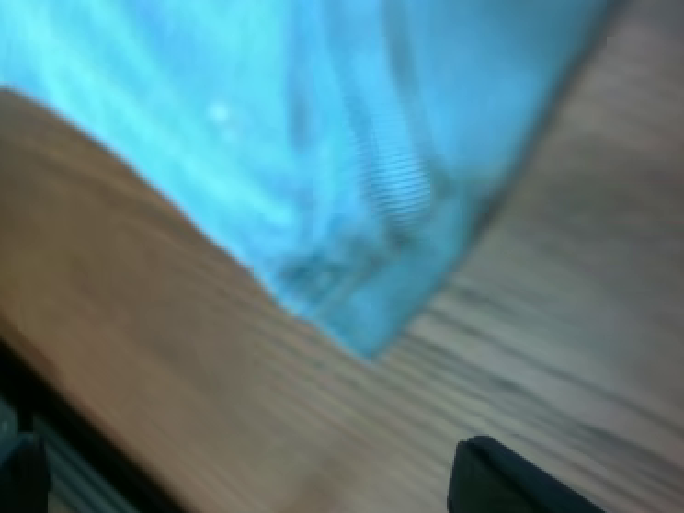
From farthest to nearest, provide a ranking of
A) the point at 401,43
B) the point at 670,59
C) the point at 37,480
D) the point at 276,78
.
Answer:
the point at 276,78, the point at 401,43, the point at 670,59, the point at 37,480

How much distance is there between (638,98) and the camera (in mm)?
150

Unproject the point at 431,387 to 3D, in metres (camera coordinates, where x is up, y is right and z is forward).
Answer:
(-0.043, 0.029, 0.206)

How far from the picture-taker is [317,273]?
0.207 m

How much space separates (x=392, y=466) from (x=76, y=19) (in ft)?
0.683

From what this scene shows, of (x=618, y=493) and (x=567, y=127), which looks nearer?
(x=567, y=127)

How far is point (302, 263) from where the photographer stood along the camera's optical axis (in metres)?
0.209

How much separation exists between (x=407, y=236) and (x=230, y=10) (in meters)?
0.092

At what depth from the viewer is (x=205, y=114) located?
20.6 centimetres

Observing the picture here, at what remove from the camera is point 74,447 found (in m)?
0.308

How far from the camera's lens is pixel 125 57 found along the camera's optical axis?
0.213m

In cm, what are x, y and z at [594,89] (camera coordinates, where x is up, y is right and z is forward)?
(4.0, 6.0, 15.3)

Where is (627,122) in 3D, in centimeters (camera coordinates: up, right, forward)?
(3.2, 6.7, 15.3)

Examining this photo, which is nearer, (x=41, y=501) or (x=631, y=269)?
(x=41, y=501)

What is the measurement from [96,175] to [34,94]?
0.047 metres

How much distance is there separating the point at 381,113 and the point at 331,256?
5.2 cm

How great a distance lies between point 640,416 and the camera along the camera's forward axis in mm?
178

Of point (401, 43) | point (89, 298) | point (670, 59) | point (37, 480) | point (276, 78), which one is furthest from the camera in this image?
point (89, 298)

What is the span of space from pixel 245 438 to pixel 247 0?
0.179 metres

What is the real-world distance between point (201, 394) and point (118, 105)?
0.429ft

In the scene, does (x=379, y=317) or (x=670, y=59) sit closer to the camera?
(x=670, y=59)

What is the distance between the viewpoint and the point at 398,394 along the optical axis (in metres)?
0.213

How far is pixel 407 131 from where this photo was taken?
17.3 centimetres
